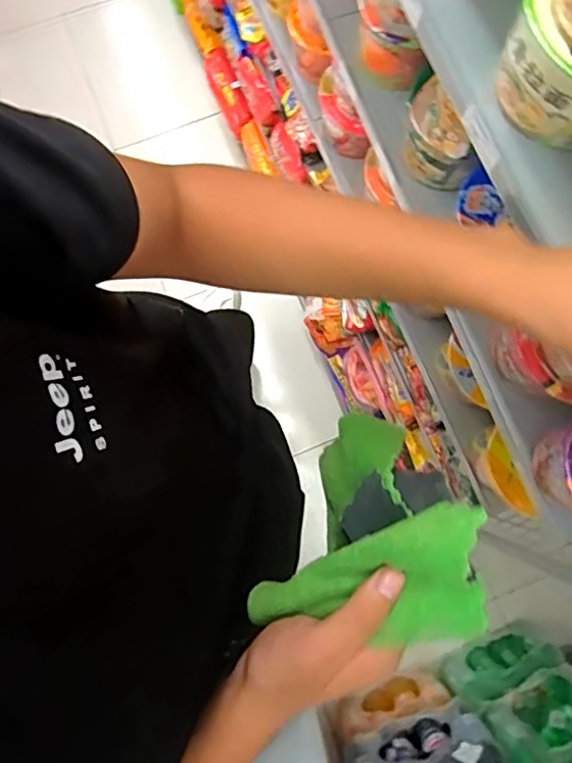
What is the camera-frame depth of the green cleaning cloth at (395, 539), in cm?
36.8
